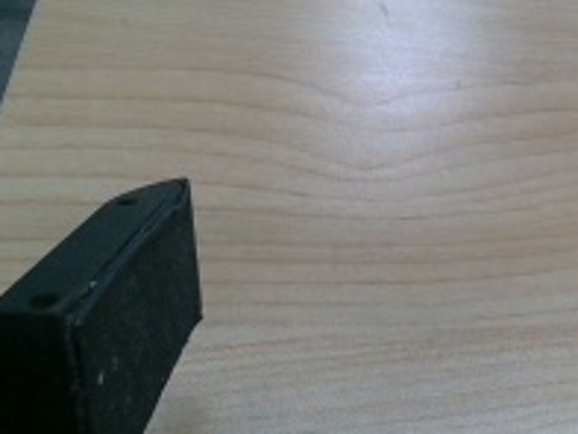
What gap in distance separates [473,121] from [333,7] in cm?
6.5

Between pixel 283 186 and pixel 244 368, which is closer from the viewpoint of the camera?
pixel 244 368

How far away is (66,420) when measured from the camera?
72 mm

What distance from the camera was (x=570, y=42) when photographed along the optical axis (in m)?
0.210

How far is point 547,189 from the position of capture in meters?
0.162

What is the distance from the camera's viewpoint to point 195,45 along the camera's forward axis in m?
0.189

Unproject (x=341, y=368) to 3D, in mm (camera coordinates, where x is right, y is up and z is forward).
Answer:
(11, -30, 127)

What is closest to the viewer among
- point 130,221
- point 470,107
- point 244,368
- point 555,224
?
point 130,221

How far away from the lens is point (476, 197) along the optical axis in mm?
158

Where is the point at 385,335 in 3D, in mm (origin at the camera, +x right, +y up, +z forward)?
(20, -25, 132)

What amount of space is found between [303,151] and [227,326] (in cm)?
5.4

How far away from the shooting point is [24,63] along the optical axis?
178mm

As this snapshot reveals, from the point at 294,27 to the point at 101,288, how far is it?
0.472 ft

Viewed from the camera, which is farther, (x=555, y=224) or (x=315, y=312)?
(x=555, y=224)

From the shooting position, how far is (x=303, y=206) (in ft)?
0.501

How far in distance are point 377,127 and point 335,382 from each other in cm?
7.6

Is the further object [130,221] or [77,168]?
[77,168]

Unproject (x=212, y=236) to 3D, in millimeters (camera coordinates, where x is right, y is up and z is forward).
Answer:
(-16, -4, 146)

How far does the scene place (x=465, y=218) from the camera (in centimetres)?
15.4

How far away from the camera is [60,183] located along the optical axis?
0.152 meters

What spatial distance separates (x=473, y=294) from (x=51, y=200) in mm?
96

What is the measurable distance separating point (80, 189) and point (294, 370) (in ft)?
0.214

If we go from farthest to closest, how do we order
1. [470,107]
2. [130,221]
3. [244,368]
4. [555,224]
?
[470,107], [555,224], [244,368], [130,221]
